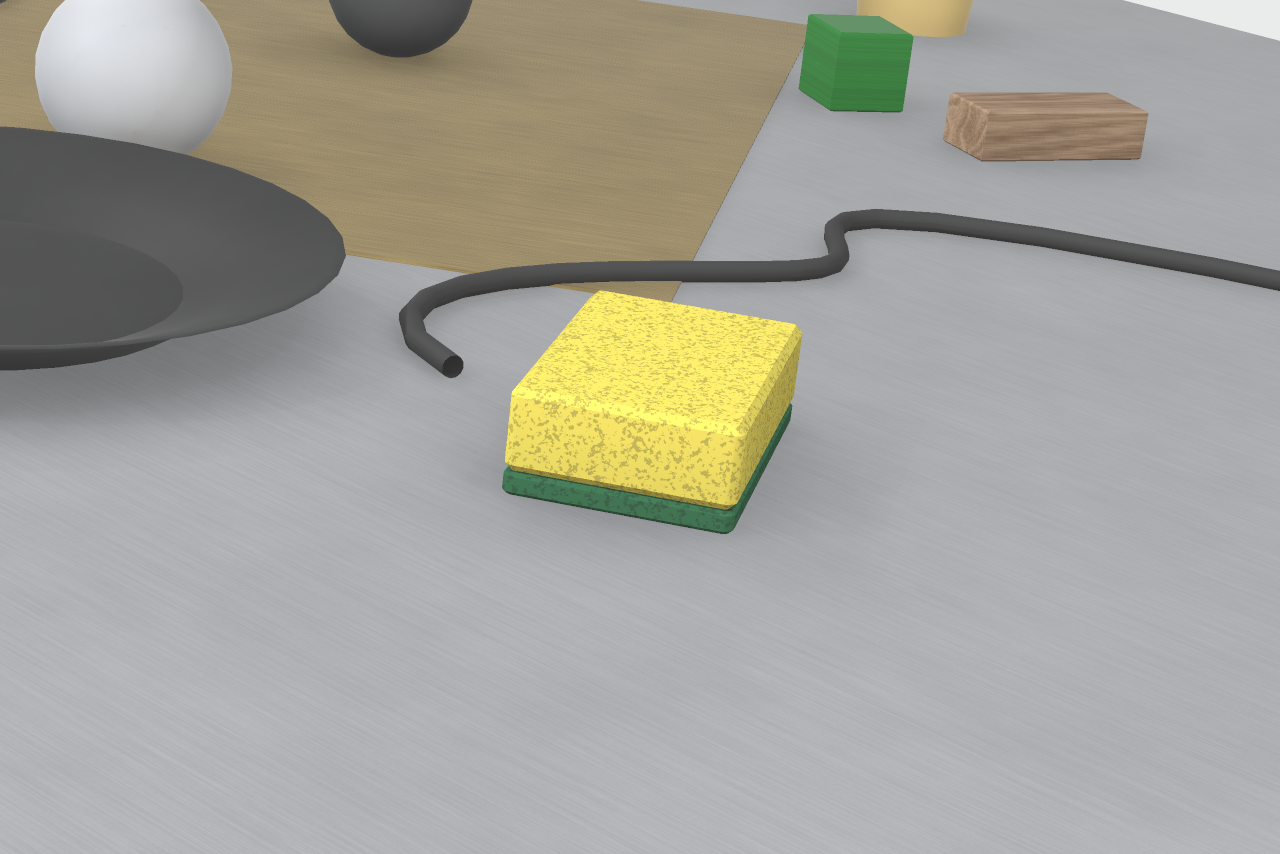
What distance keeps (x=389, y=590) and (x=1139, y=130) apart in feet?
1.743

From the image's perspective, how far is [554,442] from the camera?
2.253 feet

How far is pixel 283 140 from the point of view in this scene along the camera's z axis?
0.971m

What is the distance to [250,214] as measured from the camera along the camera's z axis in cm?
83.5

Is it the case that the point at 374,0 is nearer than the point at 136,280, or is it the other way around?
the point at 136,280

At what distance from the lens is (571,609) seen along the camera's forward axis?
635mm

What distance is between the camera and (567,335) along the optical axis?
0.726 m

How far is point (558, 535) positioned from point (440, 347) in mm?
114

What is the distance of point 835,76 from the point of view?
109.8cm

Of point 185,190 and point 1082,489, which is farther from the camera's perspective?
point 185,190

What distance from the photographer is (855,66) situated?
1099 mm

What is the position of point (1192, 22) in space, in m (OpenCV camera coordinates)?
(0.263, -0.192, 1.353)

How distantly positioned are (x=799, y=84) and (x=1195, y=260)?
0.236 m

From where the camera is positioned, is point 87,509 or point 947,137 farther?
point 947,137

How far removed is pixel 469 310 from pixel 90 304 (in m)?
0.111

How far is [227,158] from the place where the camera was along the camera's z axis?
0.942 m

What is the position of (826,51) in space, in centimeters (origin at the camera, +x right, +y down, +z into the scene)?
(7.2, -14.6, 110.4)
